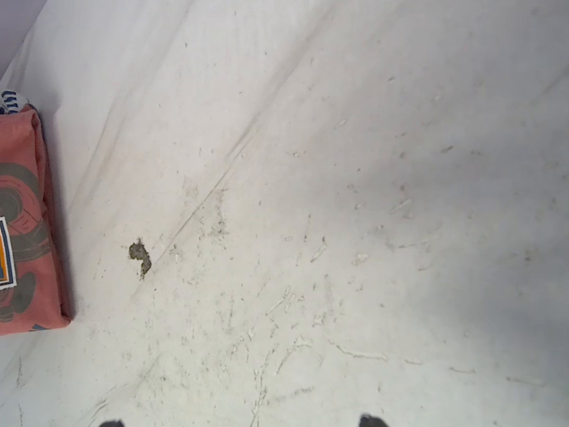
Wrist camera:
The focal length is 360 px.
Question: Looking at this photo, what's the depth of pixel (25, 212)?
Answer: 317 millimetres

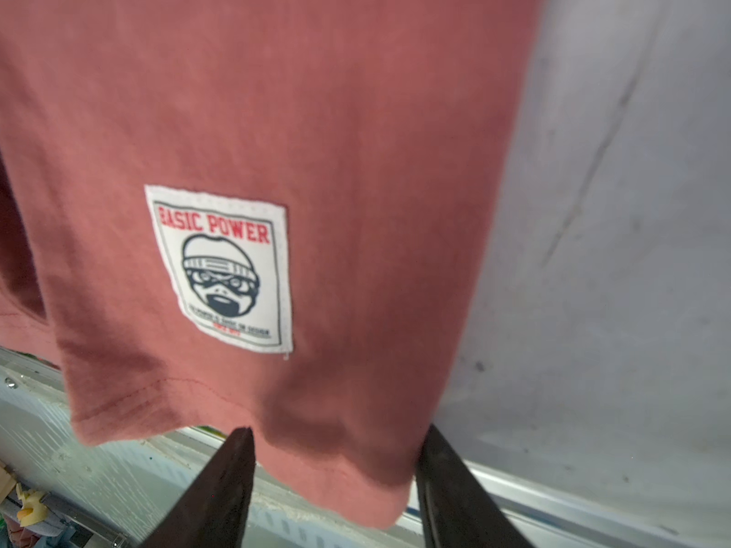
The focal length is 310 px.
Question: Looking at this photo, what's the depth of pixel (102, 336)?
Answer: 95 millimetres

